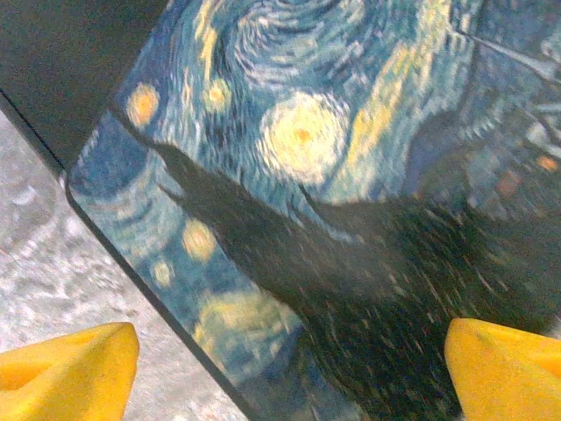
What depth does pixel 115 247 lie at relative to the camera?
0.495ft

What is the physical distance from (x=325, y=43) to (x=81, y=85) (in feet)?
0.48

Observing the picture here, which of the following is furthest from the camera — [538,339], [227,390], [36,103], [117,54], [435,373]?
[36,103]

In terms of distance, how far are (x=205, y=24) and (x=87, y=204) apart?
97mm

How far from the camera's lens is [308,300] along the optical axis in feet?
0.38

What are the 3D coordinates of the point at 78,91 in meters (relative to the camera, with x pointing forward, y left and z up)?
(0.190, 0.115, 0.067)

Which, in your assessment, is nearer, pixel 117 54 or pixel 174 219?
pixel 174 219

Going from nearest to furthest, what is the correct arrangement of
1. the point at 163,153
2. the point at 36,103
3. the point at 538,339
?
the point at 538,339
the point at 163,153
the point at 36,103

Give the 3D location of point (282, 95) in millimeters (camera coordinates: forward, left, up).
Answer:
(124, 1, 42)

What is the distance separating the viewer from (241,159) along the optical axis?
0.425 ft

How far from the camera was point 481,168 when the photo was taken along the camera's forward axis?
0.10 metres

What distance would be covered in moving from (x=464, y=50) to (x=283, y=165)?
6.6 cm

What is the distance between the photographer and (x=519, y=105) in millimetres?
96

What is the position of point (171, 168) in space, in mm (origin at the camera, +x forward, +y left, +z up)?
(142, 47, 17)

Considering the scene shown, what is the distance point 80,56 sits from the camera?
0.19 m

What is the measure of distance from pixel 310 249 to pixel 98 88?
0.15 metres

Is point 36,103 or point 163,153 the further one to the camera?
point 36,103

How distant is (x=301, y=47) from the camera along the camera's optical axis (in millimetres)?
122

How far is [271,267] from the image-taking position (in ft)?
0.40

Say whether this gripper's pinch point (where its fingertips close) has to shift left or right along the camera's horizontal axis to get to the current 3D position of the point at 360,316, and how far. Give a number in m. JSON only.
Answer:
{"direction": "right", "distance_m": 0.023}

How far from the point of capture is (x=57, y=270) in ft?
0.93

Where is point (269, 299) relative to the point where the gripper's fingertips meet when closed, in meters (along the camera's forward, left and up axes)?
(0.029, 0.007, 0.004)

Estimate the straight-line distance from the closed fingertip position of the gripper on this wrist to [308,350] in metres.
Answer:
0.03

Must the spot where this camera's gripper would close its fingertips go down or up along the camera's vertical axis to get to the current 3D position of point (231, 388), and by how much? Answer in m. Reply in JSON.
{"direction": "down", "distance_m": 0.028}

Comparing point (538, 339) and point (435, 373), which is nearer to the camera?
point (538, 339)

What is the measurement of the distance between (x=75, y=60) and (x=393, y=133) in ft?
0.60
